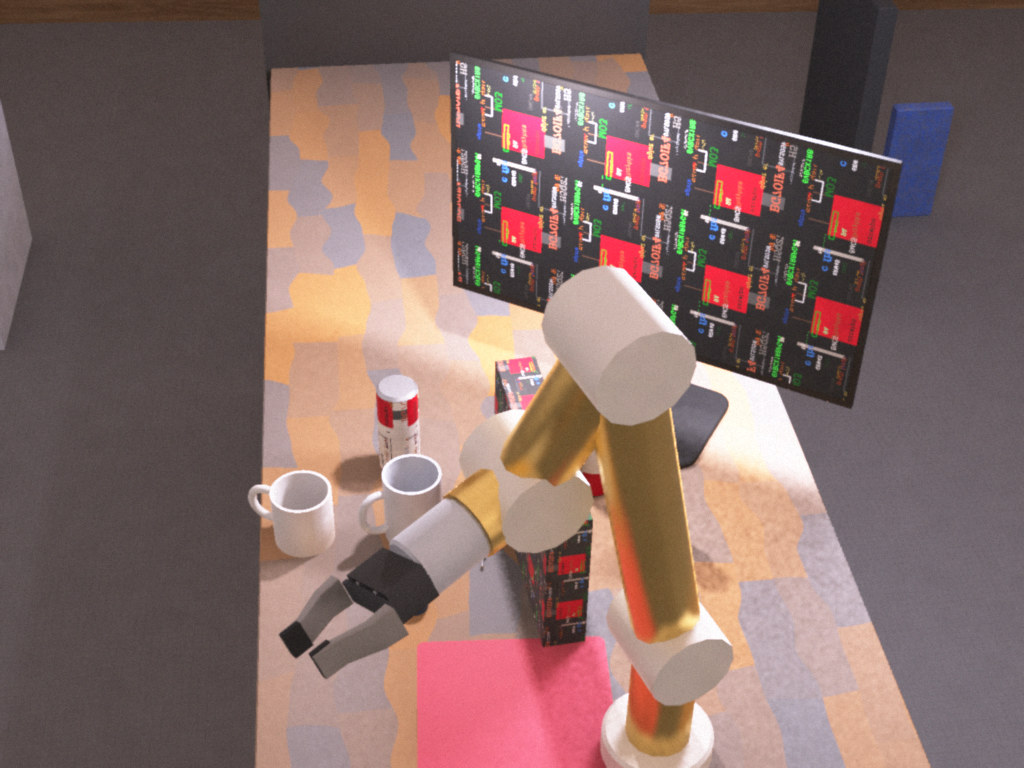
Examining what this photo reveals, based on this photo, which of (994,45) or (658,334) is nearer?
(658,334)

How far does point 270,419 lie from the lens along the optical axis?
2.00 metres

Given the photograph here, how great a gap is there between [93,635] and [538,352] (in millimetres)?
1139

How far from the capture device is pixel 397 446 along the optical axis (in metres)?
1.88

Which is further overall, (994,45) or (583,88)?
(994,45)

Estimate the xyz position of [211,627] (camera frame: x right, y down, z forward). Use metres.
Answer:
(-0.563, 0.456, 2.751)

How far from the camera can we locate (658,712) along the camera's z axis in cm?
148.6

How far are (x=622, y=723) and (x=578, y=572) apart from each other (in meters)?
0.17

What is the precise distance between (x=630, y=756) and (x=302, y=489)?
54.7 centimetres

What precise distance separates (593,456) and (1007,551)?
1.43 m

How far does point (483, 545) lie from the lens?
1299 millimetres

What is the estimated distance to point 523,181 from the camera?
1882 millimetres

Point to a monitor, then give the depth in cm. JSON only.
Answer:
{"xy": [678, 222], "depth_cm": 180.6}

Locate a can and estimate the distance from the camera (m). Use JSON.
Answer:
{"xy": [397, 418], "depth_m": 1.846}

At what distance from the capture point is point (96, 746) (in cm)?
253.7

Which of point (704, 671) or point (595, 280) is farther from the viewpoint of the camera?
point (704, 671)

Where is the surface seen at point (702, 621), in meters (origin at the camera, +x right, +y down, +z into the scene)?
(0.185, 0.231, 1.430)

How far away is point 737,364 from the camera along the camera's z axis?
6.195 ft

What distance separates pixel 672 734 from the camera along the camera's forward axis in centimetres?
151.0
